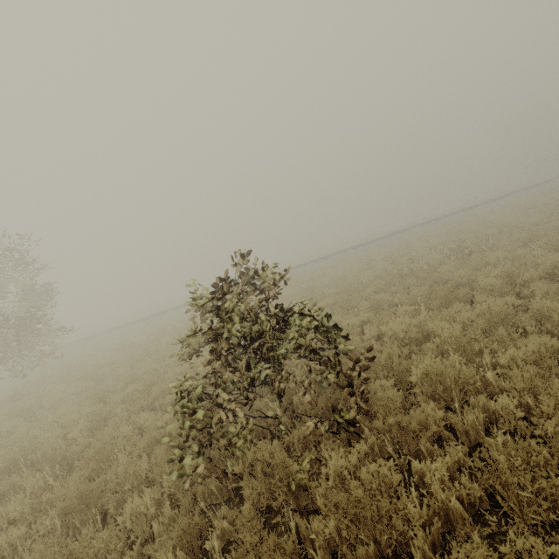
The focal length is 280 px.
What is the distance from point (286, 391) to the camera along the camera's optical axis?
216 inches

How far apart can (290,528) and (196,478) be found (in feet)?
5.03

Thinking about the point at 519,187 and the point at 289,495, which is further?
the point at 519,187

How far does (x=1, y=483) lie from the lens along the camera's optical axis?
19.3 ft

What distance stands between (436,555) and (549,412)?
1.95 meters

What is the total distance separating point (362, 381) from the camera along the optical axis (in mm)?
4184

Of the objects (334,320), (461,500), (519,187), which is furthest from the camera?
(519,187)

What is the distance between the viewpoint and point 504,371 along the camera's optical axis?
14.0 ft

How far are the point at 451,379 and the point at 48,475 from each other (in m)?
7.57

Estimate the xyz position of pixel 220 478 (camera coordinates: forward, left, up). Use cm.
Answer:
(411, 87, -292)

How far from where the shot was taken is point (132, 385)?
28.5 ft

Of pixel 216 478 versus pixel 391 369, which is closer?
pixel 216 478

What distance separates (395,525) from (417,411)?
1.45m

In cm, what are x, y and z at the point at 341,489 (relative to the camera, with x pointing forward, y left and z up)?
(324, -71, -243)

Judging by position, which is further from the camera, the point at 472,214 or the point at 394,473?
the point at 472,214

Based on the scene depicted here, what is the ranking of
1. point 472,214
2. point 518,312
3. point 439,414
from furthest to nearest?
point 472,214, point 518,312, point 439,414

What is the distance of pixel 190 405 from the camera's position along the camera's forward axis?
11.9ft

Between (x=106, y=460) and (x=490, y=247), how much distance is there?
1382 cm

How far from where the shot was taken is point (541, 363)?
416cm

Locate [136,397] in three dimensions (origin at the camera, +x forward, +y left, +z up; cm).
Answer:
(707, 361, -300)

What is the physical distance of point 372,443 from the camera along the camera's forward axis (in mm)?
3725

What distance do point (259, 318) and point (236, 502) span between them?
257 cm
